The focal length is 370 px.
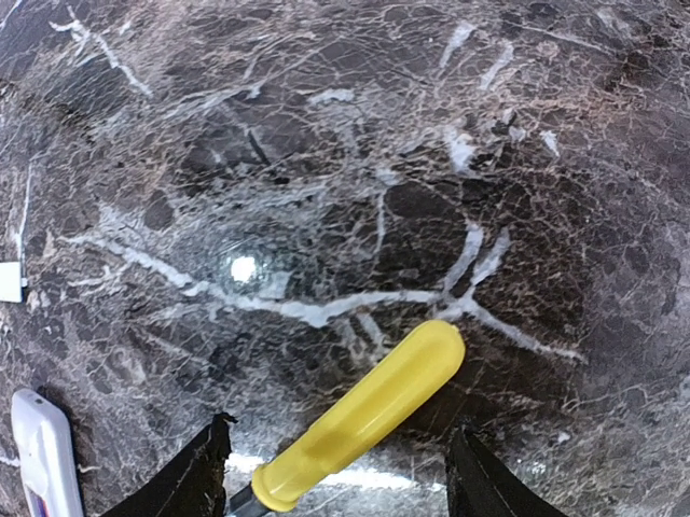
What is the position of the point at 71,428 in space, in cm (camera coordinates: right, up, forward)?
(-14.2, -9.1, 15.0)

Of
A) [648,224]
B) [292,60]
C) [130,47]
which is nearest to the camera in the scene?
[648,224]

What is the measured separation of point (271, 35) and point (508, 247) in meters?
0.118

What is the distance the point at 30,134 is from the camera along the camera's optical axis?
0.557ft

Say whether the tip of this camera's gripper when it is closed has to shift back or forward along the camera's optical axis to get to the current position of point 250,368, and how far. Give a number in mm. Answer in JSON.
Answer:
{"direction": "forward", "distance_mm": 29}

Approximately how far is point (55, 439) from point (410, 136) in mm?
213

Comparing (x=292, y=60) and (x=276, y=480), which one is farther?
(x=292, y=60)

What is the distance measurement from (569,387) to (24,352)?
27.0 centimetres

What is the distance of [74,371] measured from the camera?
5.83 inches

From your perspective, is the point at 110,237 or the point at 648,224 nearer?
the point at 648,224

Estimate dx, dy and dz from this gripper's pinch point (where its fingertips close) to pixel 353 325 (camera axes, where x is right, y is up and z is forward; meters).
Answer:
(0.005, 0.031, 0.021)

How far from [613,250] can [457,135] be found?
0.063 meters

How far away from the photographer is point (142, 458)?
0.135 m

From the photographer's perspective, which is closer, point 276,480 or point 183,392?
point 276,480

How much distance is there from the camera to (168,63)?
0.140m

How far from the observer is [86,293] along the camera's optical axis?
0.479 feet

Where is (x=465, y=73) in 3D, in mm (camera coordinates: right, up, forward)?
(44, 62, 108)

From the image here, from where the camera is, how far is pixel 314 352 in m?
0.117

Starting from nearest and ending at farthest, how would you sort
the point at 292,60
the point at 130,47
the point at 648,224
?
the point at 648,224, the point at 292,60, the point at 130,47

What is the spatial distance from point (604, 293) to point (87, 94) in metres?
0.246

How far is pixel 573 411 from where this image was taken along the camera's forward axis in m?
0.095

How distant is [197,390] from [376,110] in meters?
0.120

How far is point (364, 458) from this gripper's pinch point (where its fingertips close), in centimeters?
2.5

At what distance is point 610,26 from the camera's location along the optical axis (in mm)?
93

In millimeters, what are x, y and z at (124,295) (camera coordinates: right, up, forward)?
(-89, -15, 139)

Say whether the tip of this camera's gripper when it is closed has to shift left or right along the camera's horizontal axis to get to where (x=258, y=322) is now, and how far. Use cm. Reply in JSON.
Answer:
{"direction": "left", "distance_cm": 2.6}

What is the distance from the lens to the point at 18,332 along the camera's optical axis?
0.164 m
